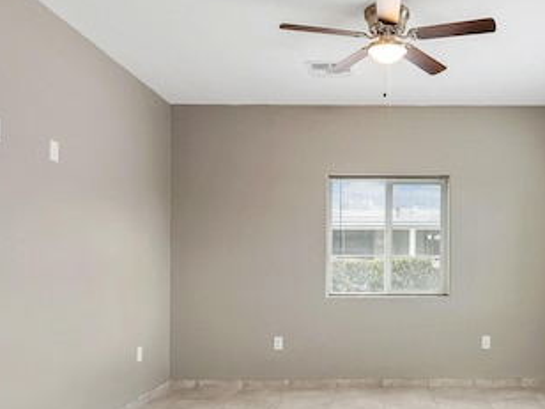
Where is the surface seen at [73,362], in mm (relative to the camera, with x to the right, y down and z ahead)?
(-1256, 1041, 3608)

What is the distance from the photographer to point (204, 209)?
5227 mm

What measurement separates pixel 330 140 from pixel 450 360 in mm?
2424

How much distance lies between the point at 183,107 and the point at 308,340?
2.56m

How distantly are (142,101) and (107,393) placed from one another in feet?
7.86

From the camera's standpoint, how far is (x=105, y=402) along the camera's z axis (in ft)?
13.0

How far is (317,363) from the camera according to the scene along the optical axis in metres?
4.87

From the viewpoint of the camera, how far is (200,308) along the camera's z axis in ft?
16.9

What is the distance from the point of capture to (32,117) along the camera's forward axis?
11.1 feet

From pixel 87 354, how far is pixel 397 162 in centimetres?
307

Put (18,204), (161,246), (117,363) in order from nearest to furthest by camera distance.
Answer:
(18,204) < (117,363) < (161,246)

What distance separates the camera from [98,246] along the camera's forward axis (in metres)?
3.99

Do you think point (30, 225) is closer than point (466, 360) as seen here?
Yes

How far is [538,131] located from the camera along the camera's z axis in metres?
4.70

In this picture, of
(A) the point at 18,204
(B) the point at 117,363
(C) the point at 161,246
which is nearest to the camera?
(A) the point at 18,204

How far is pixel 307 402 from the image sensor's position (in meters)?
4.31

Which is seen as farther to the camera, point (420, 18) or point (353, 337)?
point (353, 337)

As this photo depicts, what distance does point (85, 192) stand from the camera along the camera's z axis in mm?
3877

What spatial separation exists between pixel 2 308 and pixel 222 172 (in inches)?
101

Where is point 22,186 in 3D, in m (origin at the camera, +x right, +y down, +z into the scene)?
(-1.34, -0.08, 3.23)

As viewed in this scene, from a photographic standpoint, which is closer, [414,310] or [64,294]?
[64,294]

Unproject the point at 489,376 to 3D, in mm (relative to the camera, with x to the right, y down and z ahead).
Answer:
(2067, 1644, 4529)

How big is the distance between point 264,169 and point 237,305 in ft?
4.39
